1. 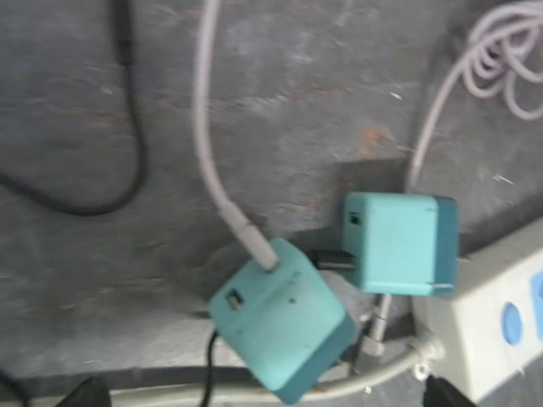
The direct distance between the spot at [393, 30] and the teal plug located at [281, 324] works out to 145 millimeters.
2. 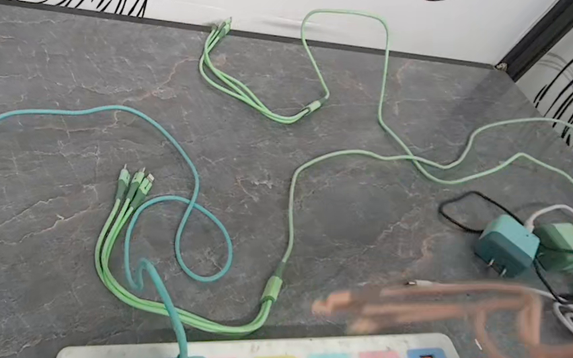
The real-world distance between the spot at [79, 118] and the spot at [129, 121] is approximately 48 millimeters.
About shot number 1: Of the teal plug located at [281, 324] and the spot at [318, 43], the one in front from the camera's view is the teal plug located at [281, 324].
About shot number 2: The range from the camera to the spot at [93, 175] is 364 millimeters.
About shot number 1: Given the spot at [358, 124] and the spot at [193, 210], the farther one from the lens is the spot at [358, 124].
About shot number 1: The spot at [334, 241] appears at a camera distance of 173 millimeters.
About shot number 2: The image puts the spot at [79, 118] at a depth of 391 millimeters.
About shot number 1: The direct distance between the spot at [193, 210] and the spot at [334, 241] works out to 69 millimeters.
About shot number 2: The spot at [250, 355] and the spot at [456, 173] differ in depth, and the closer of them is the spot at [250, 355].
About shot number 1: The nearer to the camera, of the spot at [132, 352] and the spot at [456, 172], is the spot at [132, 352].
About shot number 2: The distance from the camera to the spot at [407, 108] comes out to 650 millimeters.
